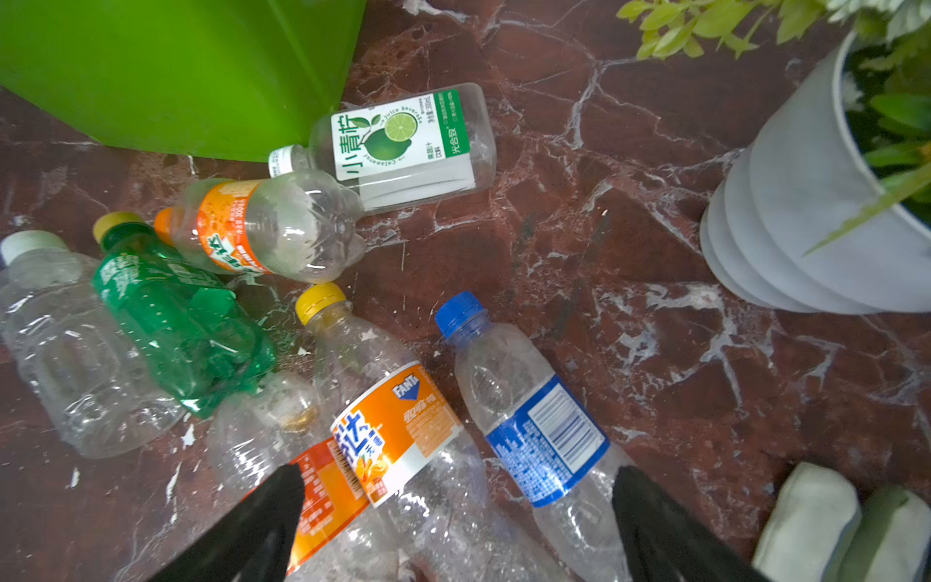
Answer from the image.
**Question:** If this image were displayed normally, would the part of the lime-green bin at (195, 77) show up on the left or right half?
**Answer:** Left

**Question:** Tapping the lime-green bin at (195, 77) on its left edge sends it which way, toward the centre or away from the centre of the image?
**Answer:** Toward the centre

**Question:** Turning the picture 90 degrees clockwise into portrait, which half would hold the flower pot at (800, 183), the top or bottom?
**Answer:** Bottom

